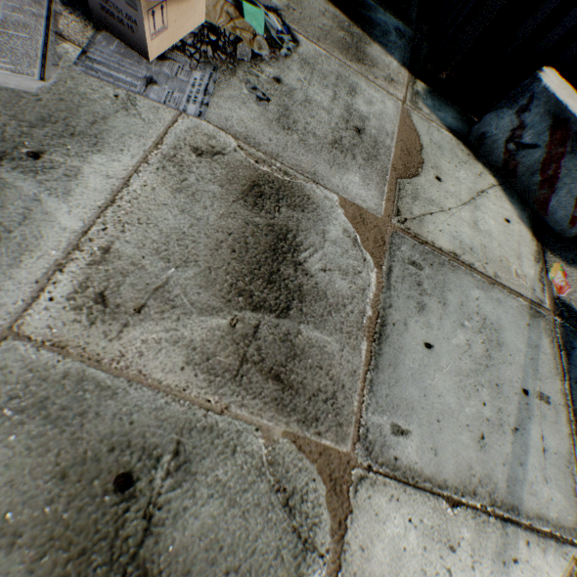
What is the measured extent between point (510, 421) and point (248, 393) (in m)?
2.13

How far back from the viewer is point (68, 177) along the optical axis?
1.87m

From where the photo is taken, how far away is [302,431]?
1.82 meters

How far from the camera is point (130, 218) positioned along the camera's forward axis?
6.31ft

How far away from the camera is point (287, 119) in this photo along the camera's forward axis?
2.88m

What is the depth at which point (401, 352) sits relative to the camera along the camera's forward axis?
2.34 metres

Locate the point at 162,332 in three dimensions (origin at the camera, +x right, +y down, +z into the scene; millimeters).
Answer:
(-705, 245, 1735)

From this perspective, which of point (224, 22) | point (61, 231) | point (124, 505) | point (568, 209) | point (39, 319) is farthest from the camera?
point (568, 209)

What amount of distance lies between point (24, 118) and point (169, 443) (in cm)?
213

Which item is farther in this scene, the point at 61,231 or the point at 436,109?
the point at 436,109

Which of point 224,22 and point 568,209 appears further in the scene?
point 568,209

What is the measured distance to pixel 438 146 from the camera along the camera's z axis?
12.4 ft

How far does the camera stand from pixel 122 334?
1.65 metres

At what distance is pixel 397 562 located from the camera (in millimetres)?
1740

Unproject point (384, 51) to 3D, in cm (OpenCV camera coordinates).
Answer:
(128, -315, 423)

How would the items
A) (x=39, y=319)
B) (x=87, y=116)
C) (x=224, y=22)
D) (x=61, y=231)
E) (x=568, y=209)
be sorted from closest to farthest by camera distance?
(x=39, y=319) → (x=61, y=231) → (x=87, y=116) → (x=224, y=22) → (x=568, y=209)

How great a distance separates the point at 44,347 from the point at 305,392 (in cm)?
141

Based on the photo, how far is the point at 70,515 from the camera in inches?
51.1

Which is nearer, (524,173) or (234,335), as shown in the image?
(234,335)

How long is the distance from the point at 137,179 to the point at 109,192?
20 centimetres

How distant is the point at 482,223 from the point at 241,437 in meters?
3.34

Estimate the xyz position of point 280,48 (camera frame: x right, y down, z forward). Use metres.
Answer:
(-0.09, -2.51, 3.30)

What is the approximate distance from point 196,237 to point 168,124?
0.97 meters
